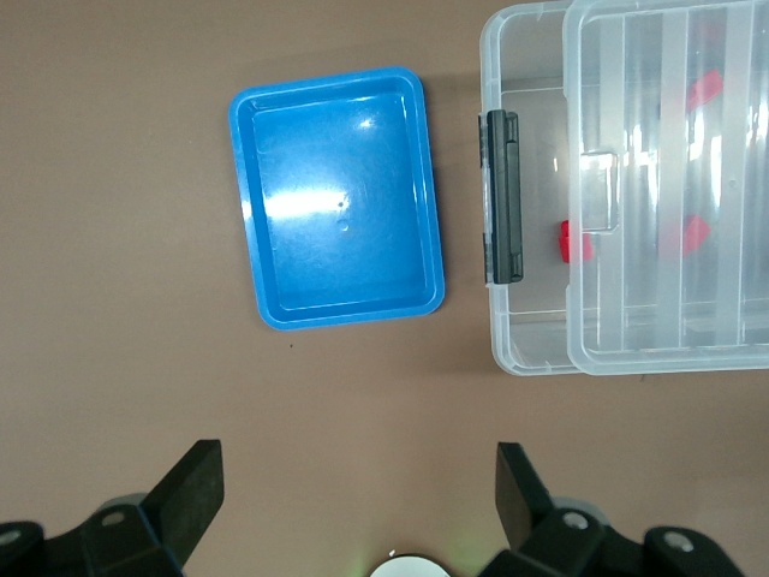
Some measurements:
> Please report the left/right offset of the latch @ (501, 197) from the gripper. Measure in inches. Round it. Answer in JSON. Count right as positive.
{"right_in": 5}
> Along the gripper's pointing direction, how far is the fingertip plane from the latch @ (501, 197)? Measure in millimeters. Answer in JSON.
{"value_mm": 330}
